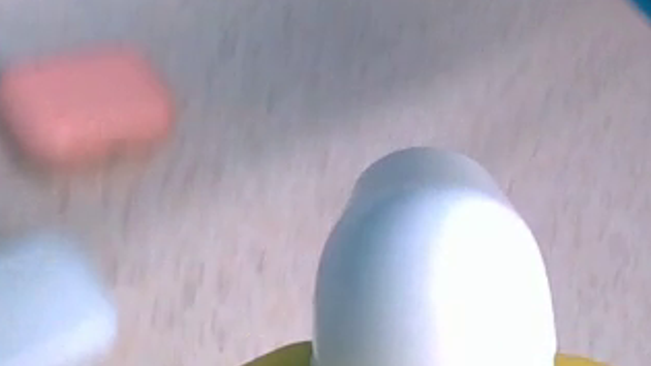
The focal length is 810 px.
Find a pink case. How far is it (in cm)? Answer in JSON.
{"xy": [81, 106], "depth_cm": 27.8}
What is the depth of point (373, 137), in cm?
38.0
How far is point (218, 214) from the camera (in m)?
0.30
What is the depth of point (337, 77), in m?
0.40
